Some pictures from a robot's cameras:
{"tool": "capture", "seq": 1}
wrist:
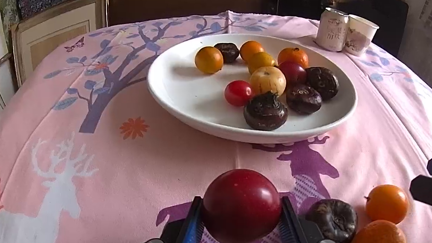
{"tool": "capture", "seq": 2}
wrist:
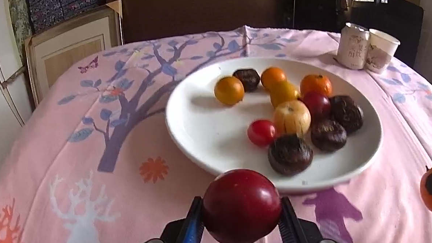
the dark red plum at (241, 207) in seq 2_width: 3.9cm
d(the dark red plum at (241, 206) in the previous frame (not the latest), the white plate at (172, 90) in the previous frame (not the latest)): 19.8cm
